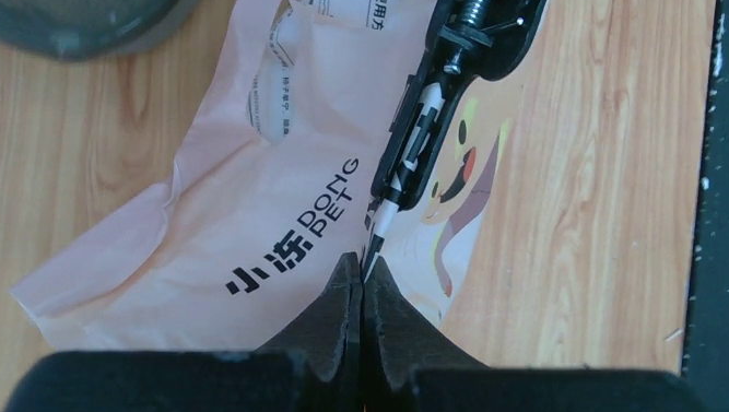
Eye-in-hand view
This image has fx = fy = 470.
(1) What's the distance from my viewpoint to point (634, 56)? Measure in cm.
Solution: approx. 30.1 cm
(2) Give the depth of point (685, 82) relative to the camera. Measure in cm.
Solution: approx. 30.2 cm
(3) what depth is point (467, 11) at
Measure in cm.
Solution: approx. 10.4 cm
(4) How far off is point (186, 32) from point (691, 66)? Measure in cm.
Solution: approx. 32.2 cm
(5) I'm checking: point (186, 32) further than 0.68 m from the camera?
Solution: no
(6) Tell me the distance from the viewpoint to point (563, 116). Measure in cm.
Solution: approx. 29.9 cm
